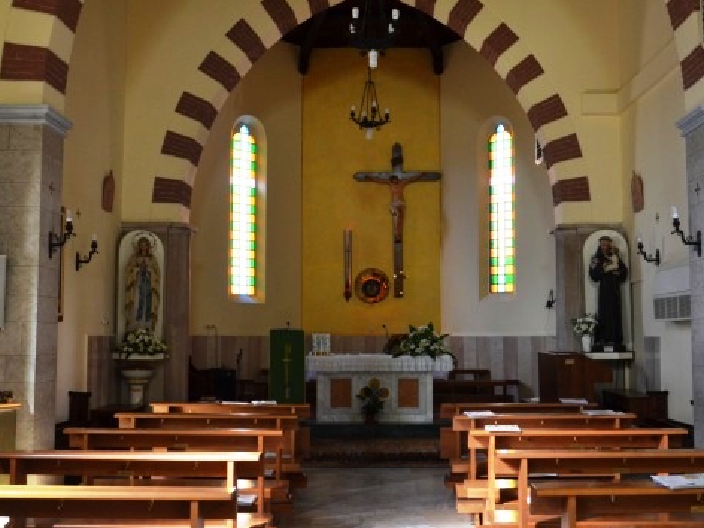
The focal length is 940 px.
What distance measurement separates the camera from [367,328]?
1701cm

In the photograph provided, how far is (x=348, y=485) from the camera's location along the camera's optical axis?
30.8ft

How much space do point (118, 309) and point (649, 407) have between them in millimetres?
6747

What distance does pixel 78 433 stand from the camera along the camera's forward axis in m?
6.62

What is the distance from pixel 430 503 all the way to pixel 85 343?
4.85m

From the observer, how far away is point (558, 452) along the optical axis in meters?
5.28

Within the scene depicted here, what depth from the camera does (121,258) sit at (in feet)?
40.6

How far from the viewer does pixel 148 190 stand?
41.6 ft

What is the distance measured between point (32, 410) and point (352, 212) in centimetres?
962

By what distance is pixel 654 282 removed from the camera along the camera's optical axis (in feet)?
37.5

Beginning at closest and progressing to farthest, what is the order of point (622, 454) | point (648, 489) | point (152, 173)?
point (648, 489) < point (622, 454) < point (152, 173)

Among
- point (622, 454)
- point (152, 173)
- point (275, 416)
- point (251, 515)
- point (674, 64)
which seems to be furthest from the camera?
point (152, 173)

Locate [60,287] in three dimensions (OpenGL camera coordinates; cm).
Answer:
(-309, -25, -1003)

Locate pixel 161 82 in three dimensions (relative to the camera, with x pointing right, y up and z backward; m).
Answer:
(-2.58, 2.46, -12.82)

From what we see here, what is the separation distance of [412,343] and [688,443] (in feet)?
13.7

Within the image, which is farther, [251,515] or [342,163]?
[342,163]

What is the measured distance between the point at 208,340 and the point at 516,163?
20.1ft

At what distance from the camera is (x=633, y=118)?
485 inches

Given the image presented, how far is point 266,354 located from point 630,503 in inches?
483

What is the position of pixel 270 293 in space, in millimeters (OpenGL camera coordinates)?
(-1445, -519, -16731)

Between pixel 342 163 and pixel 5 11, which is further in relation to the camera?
pixel 342 163

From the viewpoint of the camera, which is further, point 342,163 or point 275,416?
point 342,163

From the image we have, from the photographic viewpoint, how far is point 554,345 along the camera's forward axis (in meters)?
13.6
